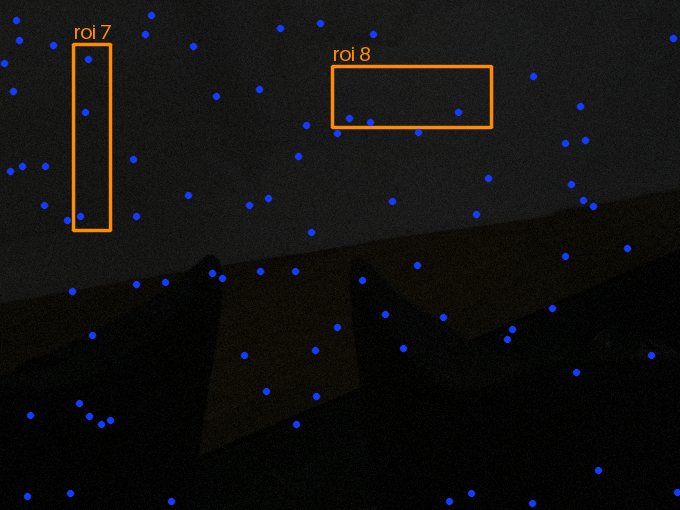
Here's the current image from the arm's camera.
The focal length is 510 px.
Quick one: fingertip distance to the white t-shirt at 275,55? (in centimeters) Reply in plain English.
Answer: About 8.1cm from the white t-shirt at 275,55.
